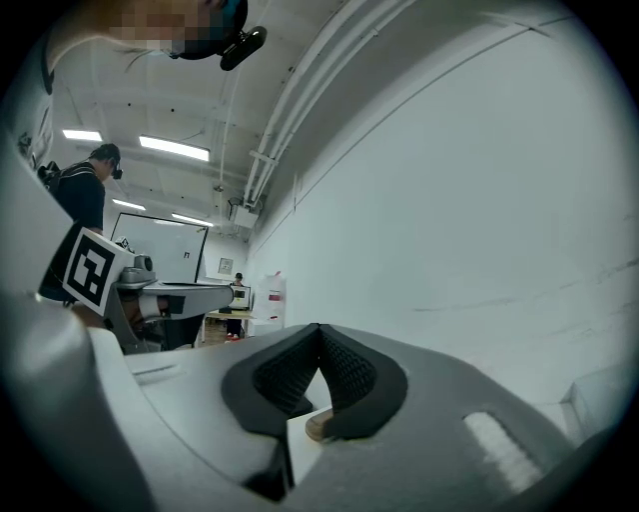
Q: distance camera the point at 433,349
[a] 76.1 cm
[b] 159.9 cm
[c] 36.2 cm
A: c
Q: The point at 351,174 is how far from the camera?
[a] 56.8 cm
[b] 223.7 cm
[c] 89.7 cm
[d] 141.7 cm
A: c
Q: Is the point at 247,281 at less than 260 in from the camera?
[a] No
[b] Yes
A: b
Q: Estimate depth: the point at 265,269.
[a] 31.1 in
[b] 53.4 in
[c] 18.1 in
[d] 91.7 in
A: d
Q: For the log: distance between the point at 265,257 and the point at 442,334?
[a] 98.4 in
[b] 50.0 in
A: a
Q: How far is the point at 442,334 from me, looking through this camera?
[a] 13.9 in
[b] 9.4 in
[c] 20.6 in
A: a
